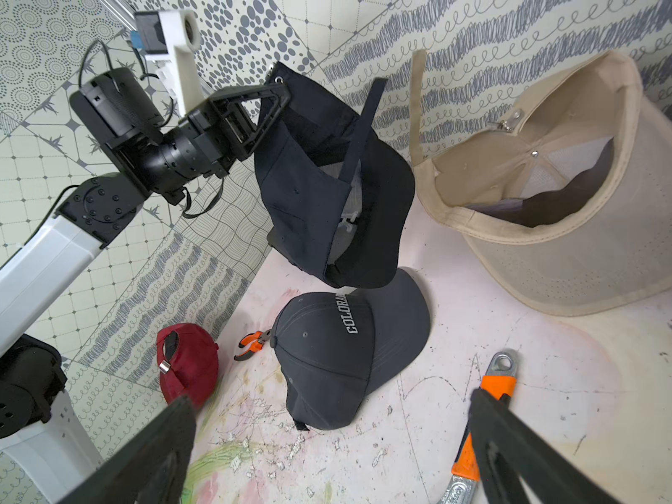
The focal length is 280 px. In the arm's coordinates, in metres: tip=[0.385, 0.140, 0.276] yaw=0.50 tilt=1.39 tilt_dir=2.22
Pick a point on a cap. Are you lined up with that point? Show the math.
Cap: pixel (344, 340)
Spot straight below the gripper: below the image
Offset right in the image ~ -0.127 m
Offset up in the image ~ 0.171 m
Image right, in the arm's axes = (cos(yaw), sin(yaw)) = (cos(0.50), sin(0.50)) = (0.878, 0.479)
Image up, in the arm's axes = (-sin(yaw), cos(yaw)) = (-0.479, 0.878)
Move = offset right * image right + offset up * image up = -0.127 * (0.878, 0.479) + 0.171 * (-0.479, 0.878) = (-0.193, 0.089) m
New position = tip + move = (0.385, 0.140) + (-0.193, 0.089) = (0.192, 0.229) m
Length of the move = sqrt((-0.193)**2 + 0.089**2) = 0.213 m
Lined up (within 0.02 m)? 0.213 >= 0.02, so no
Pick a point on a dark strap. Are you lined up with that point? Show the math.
Dark strap: pixel (355, 151)
Spot straight below the gripper: below the image
Offset right in the image ~ 0.012 m
Offset up in the image ~ 0.225 m
Image right, in the arm's axes = (cos(yaw), sin(yaw)) = (cos(0.50), sin(0.50)) = (0.878, 0.479)
Image up, in the arm's axes = (-sin(yaw), cos(yaw)) = (-0.479, 0.878)
Move = offset right * image right + offset up * image up = 0.012 * (0.878, 0.479) + 0.225 * (-0.479, 0.878) = (-0.097, 0.203) m
New position = tip + move = (0.385, 0.140) + (-0.097, 0.203) = (0.288, 0.343) m
Length of the move = sqrt((-0.097)**2 + 0.203**2) = 0.225 m
Lined up (within 0.02 m)? 0.225 >= 0.02, so no
